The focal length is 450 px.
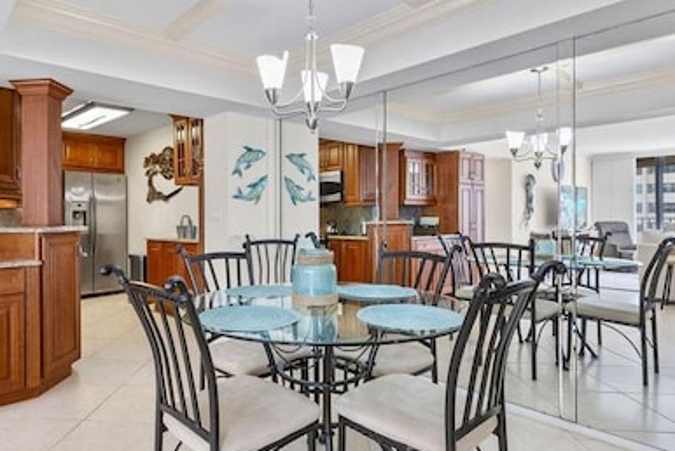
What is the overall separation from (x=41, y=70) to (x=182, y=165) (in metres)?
2.20

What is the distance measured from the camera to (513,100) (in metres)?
3.39

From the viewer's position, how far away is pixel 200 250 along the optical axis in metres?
4.70

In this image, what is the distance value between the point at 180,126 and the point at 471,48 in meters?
3.29

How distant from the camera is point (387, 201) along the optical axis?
428cm

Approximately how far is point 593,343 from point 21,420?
392 centimetres

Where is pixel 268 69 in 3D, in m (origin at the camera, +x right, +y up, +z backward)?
(-0.37, 0.81, -2.25)

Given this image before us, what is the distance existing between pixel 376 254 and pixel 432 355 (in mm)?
2259

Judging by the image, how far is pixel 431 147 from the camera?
4.16m

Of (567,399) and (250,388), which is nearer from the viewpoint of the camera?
(250,388)

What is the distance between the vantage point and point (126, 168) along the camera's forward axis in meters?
6.25

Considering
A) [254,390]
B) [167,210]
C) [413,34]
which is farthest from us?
[167,210]

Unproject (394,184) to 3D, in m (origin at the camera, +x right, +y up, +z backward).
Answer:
(0.47, 0.39, -4.24)

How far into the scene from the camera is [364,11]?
3058 mm

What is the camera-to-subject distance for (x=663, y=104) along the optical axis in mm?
3329

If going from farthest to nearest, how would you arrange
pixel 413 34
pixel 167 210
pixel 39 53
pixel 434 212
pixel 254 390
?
pixel 167 210 → pixel 434 212 → pixel 413 34 → pixel 39 53 → pixel 254 390

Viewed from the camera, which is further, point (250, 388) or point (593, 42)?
point (593, 42)

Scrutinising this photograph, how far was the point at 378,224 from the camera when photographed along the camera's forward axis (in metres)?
4.39

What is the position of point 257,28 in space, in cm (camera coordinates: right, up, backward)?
(-60, 146, -320)

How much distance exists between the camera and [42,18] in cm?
256

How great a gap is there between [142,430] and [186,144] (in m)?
3.24

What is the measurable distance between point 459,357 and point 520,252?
6.36 feet

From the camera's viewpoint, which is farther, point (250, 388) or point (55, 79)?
point (55, 79)
